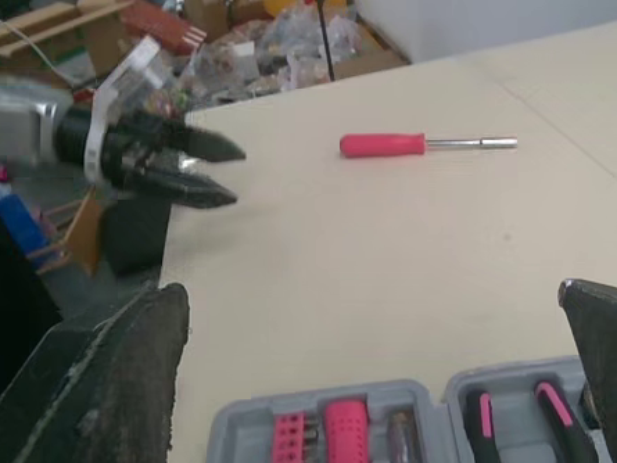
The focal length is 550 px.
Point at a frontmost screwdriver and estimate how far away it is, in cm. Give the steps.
Position in the image: (357, 146)
Endpoints: (340, 146), (516, 140)
Apparent size = √((516 - 340)² + (146 - 140)²) = 176 px
Physical size ≈ 17.3 cm
Distance = focal length × physical size / apparent size = 550 × 17.3 / 176 = 54.1 cm
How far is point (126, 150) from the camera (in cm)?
41.0
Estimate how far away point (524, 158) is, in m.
0.51
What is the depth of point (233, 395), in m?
0.34
